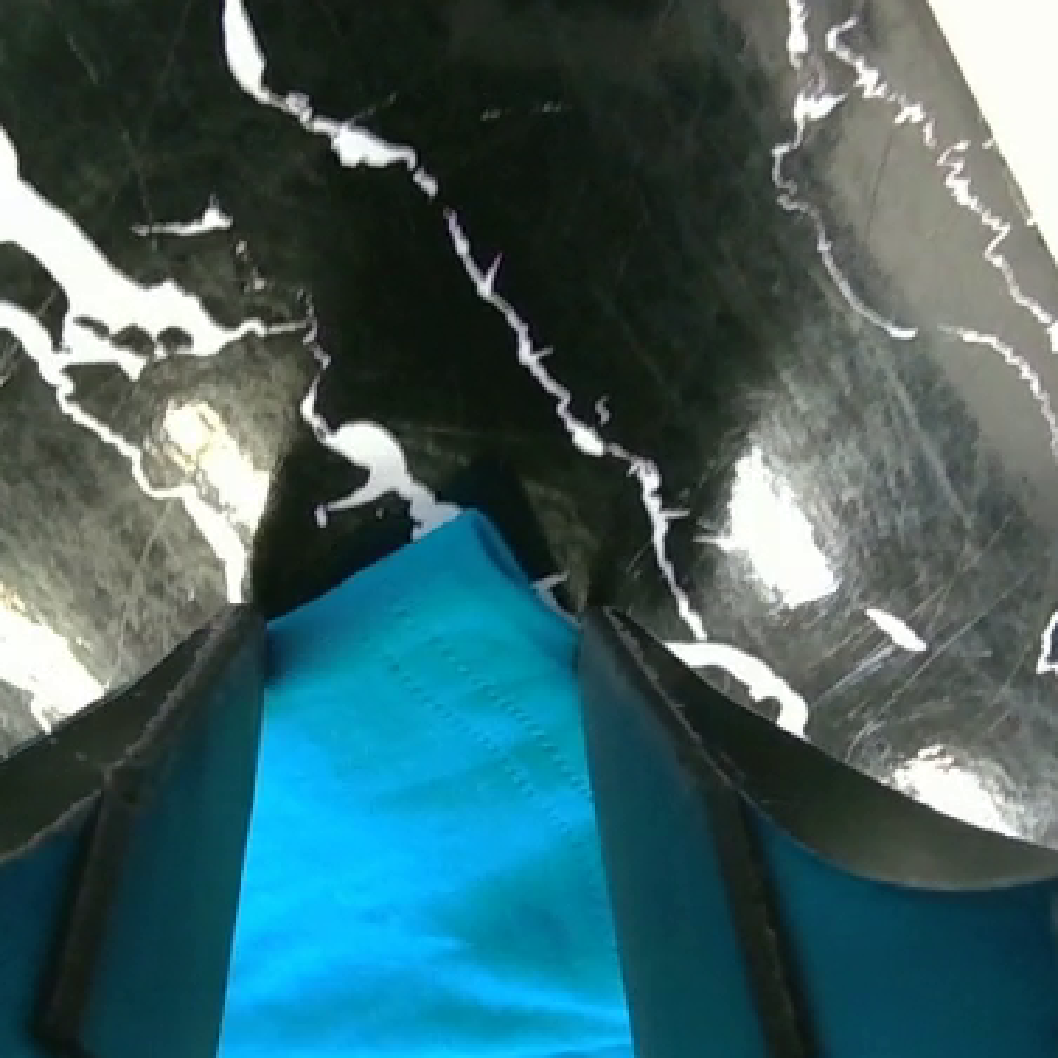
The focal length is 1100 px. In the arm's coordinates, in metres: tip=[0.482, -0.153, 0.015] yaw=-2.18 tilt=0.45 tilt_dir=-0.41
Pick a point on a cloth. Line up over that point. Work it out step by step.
Cloth: at (425, 983)
Going straight down, the gripper lands at: (420, 626)
Gap right in the image ~ -0.001 m
Gap up in the image ~ -0.072 m
Image right, in the arm's axes = (cos(yaw), sin(yaw)) = (cos(-2.18), sin(-2.18)) = (-0.572, -0.820)
Image up, in the arm's axes = (-sin(yaw), cos(yaw)) = (0.820, -0.572)
Move = gap right * image right + gap up * image up = -0.001 * (-0.572, -0.820) + (-0.072) * (0.820, -0.572) = (-0.058, 0.042) m
Goal = tip + move = (0.482, -0.153) + (-0.058, 0.042) = (0.424, -0.111) m
Distance to move = sqrt((-0.058)**2 + 0.042**2) = 0.072 m
Lined up before moving (within 0.02 m)? 0.072 >= 0.02, so no
